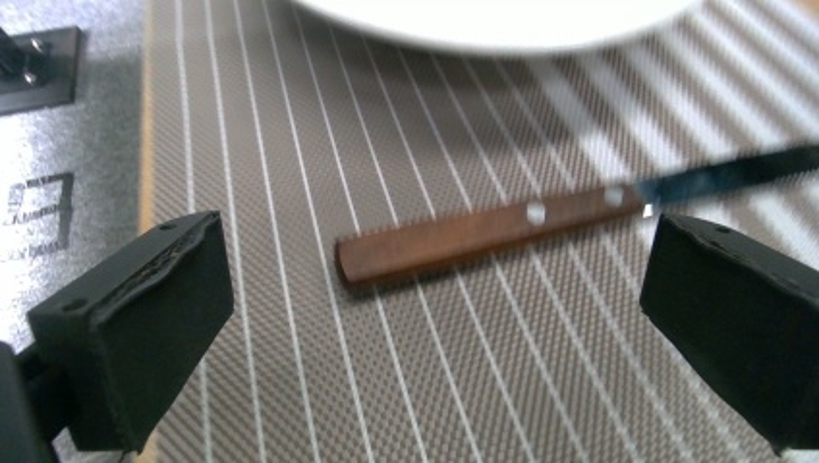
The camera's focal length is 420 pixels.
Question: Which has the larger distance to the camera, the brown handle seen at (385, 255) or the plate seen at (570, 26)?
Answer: plate

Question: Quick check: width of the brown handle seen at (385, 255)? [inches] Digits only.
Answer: 0.5

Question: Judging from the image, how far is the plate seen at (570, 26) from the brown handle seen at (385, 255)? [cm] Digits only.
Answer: 10.3

